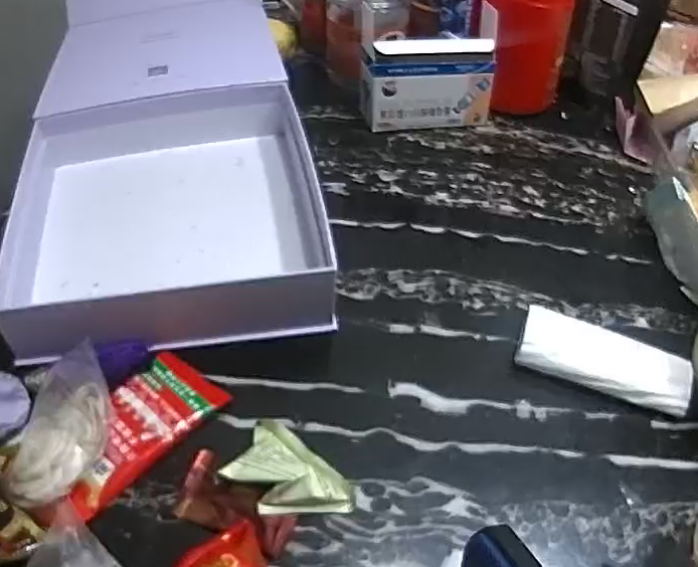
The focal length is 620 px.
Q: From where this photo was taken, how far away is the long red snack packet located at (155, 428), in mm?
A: 346
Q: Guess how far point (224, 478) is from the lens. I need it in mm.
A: 314
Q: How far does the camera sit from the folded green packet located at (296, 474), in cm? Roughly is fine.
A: 31
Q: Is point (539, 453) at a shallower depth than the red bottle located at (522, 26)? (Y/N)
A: Y
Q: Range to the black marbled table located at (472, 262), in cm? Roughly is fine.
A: 46
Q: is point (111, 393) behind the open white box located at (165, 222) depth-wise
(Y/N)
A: N
